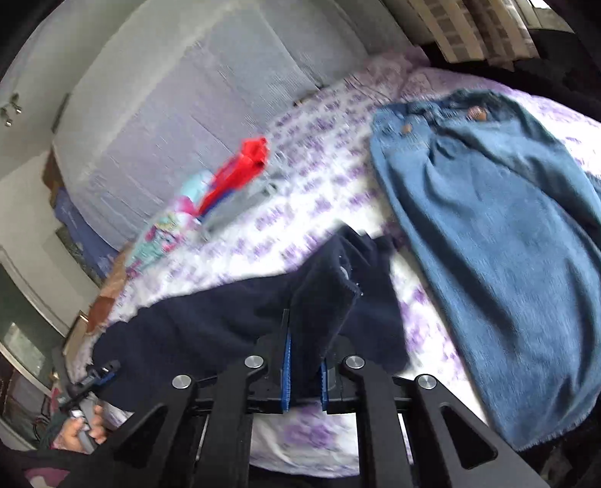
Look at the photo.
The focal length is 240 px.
Seen from the camera, which is farther off, point (350,178) or point (252,178)? Format: JSON Answer: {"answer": "point (252,178)"}
Seen from the camera, which is farther off, point (297,435) or point (372,131)? Format: JSON Answer: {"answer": "point (372,131)"}
Seen from the camera, which is farther off, point (243,74) or point (409,332)? Format: JSON Answer: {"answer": "point (243,74)"}
Along the viewing direction, how far away is point (188,279) in centimeters? Format: JSON Answer: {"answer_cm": 44.7}
